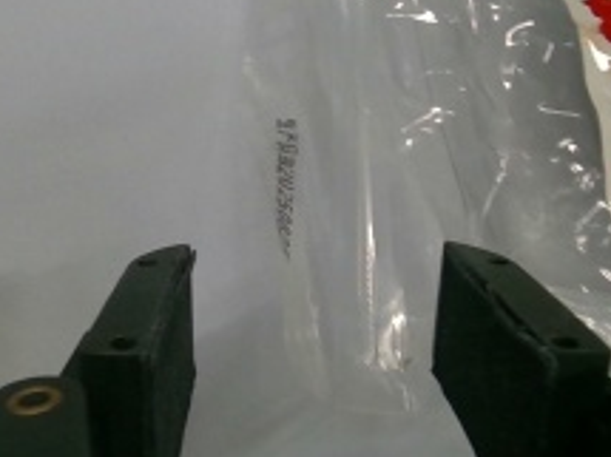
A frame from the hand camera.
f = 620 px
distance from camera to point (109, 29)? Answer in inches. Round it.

6 inches

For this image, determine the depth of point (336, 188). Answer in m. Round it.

0.15 meters

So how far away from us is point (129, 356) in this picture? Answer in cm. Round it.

7 centimeters

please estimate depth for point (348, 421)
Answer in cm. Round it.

12 centimeters

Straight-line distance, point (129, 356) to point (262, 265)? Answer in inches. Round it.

3 inches

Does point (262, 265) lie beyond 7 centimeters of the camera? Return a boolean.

true

